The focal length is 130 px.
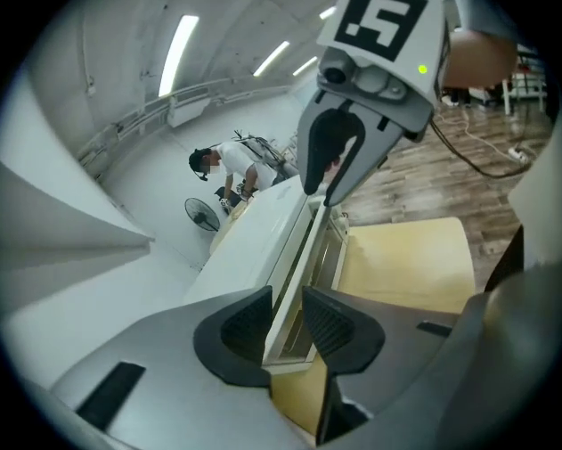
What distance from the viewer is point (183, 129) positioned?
2330 millimetres

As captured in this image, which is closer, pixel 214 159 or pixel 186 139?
pixel 214 159

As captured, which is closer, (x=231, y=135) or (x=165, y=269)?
(x=165, y=269)

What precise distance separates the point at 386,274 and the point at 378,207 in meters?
1.238

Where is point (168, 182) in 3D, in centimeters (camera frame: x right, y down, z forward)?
(-224.2, -84.4, 217.3)

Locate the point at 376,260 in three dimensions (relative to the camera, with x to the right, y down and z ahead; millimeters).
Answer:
(267, 101, 325)

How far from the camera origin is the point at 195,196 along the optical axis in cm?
251.3

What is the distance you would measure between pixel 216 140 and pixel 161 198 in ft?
6.283

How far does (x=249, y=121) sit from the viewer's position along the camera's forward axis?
3.526 meters

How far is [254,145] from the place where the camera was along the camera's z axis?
109.5cm

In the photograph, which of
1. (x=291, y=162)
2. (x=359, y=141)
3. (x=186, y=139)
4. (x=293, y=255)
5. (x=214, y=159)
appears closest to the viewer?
(x=359, y=141)

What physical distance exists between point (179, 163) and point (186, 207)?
44.03 inches

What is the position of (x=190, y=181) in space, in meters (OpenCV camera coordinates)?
(-1.913, -0.912, 2.454)

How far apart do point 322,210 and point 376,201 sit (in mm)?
1444

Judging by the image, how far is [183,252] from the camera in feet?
7.455

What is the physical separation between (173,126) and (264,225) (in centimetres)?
359.3

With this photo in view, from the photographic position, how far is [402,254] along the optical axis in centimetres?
28.2

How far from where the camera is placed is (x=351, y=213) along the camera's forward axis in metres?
1.431

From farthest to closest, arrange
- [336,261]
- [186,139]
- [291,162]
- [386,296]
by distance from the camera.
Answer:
[291,162] > [186,139] > [336,261] > [386,296]

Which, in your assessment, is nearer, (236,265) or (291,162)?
(236,265)

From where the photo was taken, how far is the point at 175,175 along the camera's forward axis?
88.60 inches

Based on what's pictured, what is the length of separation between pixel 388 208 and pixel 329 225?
124.1 cm

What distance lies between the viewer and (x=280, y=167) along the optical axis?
1211mm
